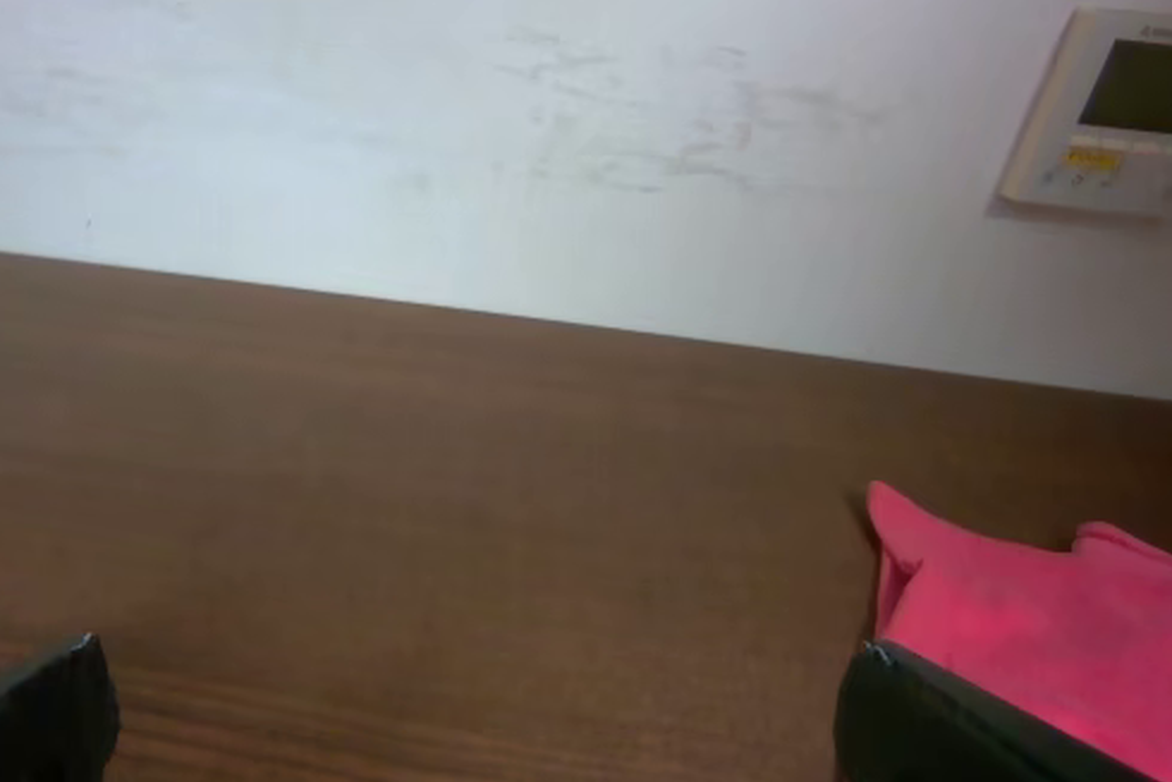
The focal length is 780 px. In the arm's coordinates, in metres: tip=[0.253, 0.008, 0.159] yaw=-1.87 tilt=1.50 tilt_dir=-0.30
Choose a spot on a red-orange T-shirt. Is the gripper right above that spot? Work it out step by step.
Red-orange T-shirt: at (1082, 634)
Going straight down, the gripper lands: below the image
Gap right in the image ~ 0.294 m
Gap up in the image ~ 0.192 m
Image right, in the arm's axes = (cos(yaw), sin(yaw)) = (cos(-1.87), sin(-1.87)) = (-0.295, -0.956)
Image up, in the arm's axes = (-sin(yaw), cos(yaw)) = (0.956, -0.295)
Move = gap right * image right + gap up * image up = 0.294 * (-0.295, -0.956) + 0.192 * (0.956, -0.295) = (0.097, -0.338) m
Goal = tip + move = (0.253, 0.008) + (0.097, -0.338) = (0.350, -0.330) m
Length of the move = sqrt(0.097**2 + (-0.338)**2) = 0.352 m
Lined up (within 0.02 m)? 0.352 >= 0.02, so no
